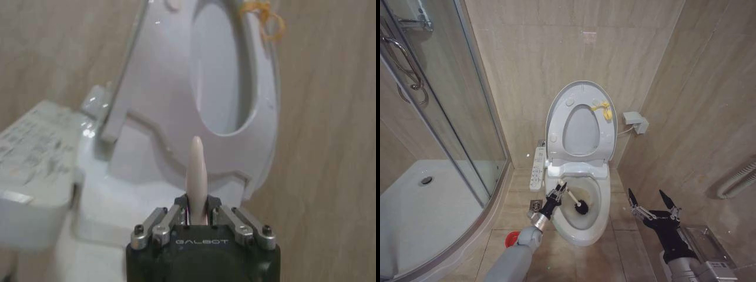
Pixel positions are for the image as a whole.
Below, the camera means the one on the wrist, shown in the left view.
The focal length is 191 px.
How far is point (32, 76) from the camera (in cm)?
50.0
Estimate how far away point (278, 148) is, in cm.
79.2
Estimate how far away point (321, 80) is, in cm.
72.4
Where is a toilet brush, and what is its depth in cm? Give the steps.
Position in the image: (196, 175)
Edge pixels: (186, 180), (207, 180)
Apparent size = 207 − 186 = 21 px
True size ≈ 2.0 cm
Depth = focal length × true size / apparent size = 191 × 2.0 / 21 = 18.2 cm
